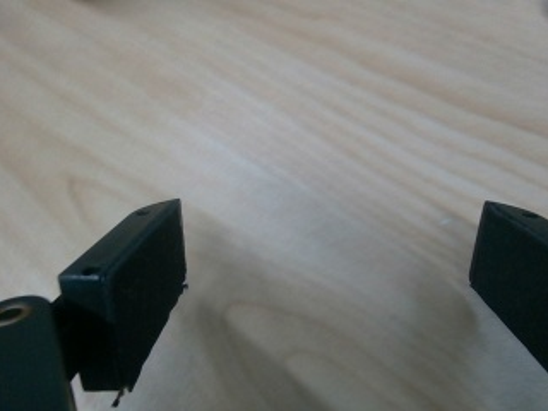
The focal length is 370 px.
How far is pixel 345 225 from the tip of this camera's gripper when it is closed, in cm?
1.1

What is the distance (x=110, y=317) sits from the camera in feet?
0.213

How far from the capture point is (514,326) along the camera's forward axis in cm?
7.7

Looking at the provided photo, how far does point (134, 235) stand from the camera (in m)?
0.077

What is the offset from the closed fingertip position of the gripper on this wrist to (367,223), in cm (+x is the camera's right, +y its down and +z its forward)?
(1.6, -0.1, 0.6)

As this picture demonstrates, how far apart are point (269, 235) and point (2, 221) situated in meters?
0.093

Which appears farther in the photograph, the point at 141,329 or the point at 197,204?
the point at 197,204

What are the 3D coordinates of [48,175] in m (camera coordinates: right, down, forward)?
(-0.083, -0.011, 0.140)

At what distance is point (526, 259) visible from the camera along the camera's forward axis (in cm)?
7.3

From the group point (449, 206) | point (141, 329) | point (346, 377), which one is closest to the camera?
point (141, 329)

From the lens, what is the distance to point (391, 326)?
0.102 meters

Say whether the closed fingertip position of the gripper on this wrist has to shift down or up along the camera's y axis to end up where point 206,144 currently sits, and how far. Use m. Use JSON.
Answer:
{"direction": "up", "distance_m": 0.029}

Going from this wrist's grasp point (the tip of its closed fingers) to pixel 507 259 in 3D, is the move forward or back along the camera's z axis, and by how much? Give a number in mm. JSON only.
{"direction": "back", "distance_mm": 33}

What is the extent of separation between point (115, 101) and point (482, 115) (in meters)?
0.146

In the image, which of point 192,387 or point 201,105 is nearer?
point 192,387

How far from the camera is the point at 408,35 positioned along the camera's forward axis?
0.540 feet

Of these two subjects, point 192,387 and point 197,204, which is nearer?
point 192,387

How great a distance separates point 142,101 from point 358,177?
94mm

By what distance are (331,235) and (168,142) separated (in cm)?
7.1

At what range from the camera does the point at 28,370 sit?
5.0cm

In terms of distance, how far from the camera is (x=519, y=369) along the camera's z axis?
94 millimetres

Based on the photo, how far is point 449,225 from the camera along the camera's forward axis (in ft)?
0.378

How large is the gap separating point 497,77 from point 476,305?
9.7 centimetres

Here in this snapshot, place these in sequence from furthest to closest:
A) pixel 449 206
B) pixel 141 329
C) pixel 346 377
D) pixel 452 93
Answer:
pixel 452 93, pixel 449 206, pixel 346 377, pixel 141 329

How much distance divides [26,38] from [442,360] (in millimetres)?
224

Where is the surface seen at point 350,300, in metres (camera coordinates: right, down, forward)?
(0.022, 0.028, 0.107)

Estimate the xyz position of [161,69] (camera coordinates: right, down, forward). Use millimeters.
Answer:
(-49, -60, 165)
